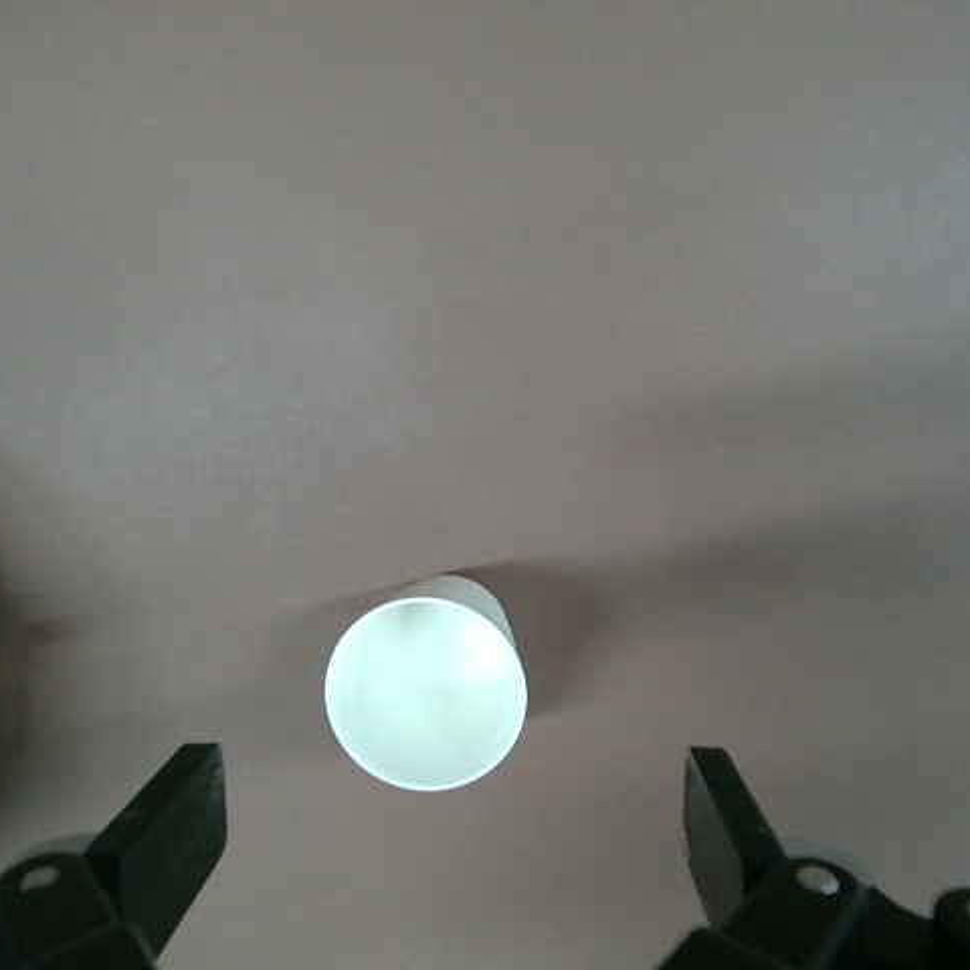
The white cup at pixel [427, 692] — left of the gripper or not? Yes or no? Yes
find the forward offset of the white cup at pixel [427, 692] from the fingertips along the gripper's pointing direction
Answer in a sentence. The approach-axis offset between the TCP and the white cup at pixel [427, 692] is 21.0 centimetres.
